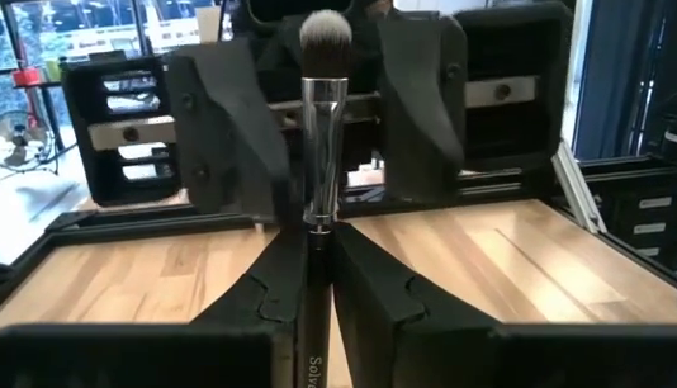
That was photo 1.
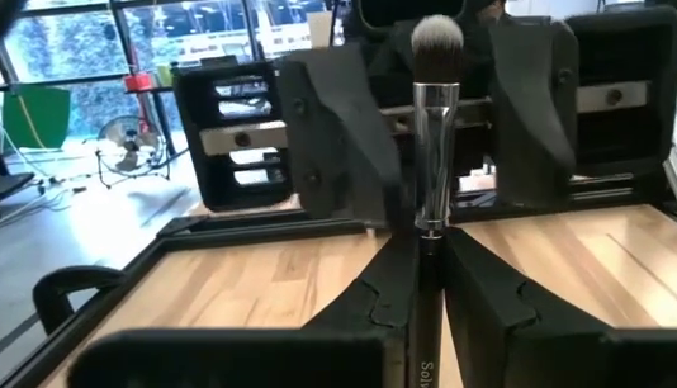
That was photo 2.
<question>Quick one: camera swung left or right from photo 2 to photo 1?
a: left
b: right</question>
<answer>b</answer>
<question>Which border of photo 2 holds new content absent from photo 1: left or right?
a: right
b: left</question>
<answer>b</answer>
